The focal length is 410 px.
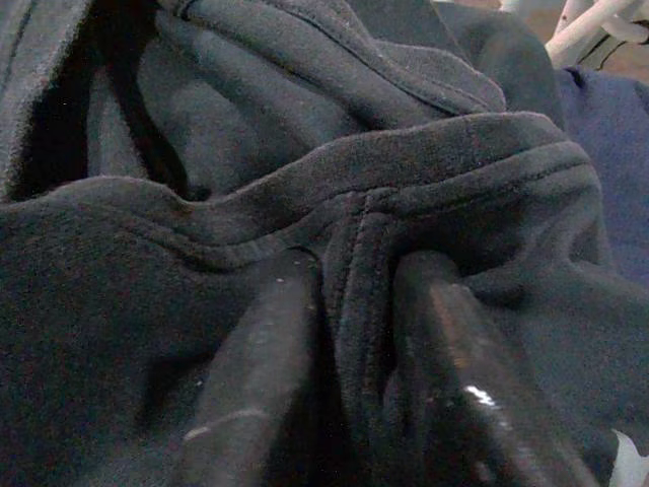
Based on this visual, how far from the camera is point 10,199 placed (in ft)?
0.268

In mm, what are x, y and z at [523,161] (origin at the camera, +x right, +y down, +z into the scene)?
(43, -18, 91)

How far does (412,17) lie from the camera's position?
12.8 cm

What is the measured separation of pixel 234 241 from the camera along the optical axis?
89 millimetres

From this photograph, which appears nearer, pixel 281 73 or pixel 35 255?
pixel 35 255

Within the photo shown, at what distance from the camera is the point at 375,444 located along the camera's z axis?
0.256 feet

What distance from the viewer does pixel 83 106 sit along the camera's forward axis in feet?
0.327

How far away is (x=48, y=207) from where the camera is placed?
7.4 centimetres

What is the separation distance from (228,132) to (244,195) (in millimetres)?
22

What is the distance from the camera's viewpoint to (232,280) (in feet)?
0.287

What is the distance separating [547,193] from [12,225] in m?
0.109

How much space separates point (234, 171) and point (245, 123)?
0.012 metres

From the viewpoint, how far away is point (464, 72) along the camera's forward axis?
104 millimetres

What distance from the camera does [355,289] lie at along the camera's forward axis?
8.2cm

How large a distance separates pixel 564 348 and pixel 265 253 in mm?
74

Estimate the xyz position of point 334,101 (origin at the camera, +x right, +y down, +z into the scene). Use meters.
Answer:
(0.001, -0.033, 0.096)

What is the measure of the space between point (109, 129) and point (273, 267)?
57 mm

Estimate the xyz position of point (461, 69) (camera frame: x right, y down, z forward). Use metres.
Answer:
(0.034, -0.044, 0.104)

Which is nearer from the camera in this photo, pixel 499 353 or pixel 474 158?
pixel 499 353

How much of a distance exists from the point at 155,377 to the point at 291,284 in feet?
0.126
